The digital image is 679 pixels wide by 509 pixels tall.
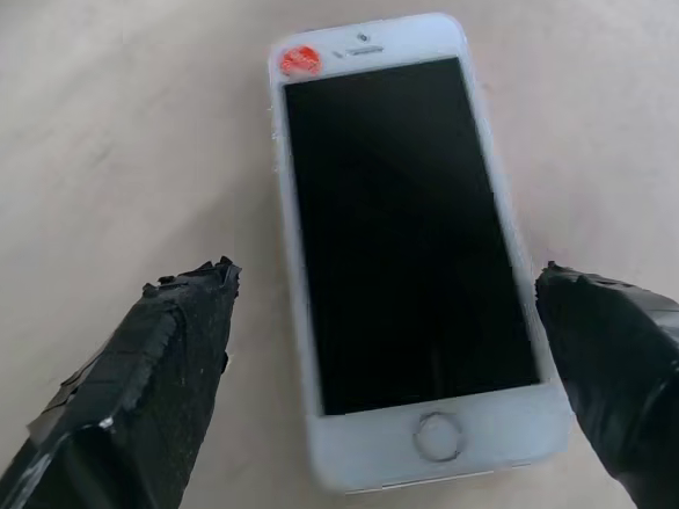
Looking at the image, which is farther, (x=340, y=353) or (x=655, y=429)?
(x=340, y=353)

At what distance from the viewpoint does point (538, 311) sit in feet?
0.32

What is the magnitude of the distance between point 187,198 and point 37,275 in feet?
0.16

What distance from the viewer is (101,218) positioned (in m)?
0.14

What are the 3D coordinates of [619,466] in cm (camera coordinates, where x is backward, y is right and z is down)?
(-7.1, 4.3, 3.3)

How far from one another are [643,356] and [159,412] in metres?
0.07

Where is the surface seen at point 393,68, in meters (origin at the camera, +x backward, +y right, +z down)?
(-0.123, 0.015, -0.050)

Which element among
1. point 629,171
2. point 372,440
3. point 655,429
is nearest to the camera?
point 655,429

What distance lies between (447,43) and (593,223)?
62mm

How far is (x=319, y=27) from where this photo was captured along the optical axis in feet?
0.49

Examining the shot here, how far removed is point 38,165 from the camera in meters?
0.14

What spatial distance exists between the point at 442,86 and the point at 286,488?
0.346 feet

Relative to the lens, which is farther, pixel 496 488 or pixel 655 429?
pixel 496 488

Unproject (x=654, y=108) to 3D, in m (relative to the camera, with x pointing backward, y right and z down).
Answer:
(-0.131, 0.092, -0.043)

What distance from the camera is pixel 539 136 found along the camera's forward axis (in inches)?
5.15

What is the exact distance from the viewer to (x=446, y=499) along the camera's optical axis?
0.10m

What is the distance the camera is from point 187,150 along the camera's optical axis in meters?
0.14

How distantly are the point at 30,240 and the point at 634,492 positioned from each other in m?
0.16

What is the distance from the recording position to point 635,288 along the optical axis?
7.5cm

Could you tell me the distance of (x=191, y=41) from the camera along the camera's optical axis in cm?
15.2

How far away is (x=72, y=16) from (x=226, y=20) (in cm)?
5.6

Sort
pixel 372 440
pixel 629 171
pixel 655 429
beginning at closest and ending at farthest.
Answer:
pixel 655 429 → pixel 372 440 → pixel 629 171

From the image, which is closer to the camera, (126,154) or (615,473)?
(615,473)
